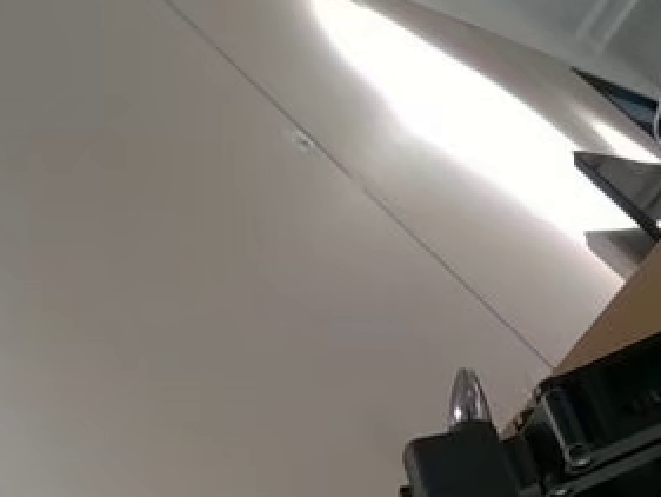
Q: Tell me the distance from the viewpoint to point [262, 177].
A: 128 cm.
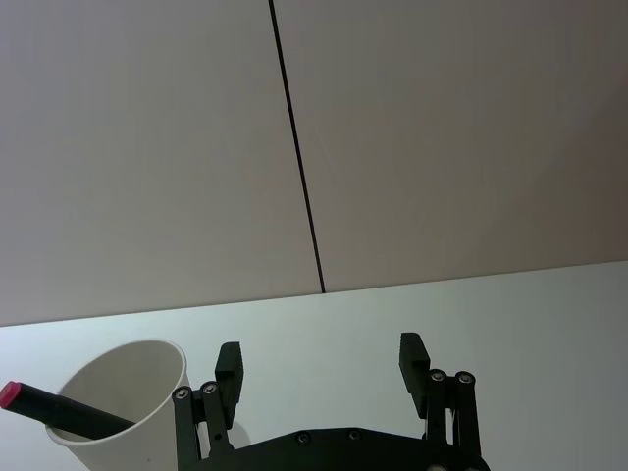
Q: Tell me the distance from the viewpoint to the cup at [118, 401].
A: 29 cm.
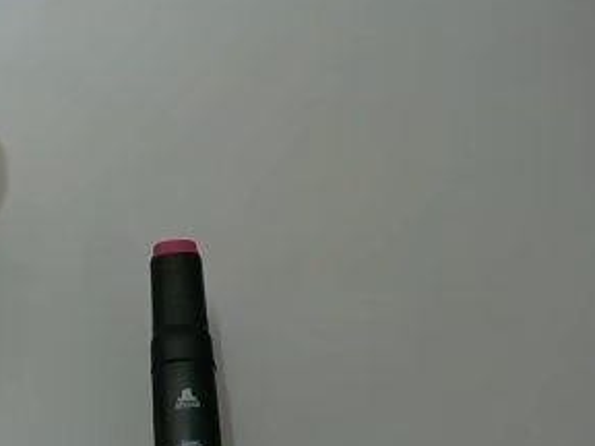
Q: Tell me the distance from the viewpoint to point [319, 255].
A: 26 cm.
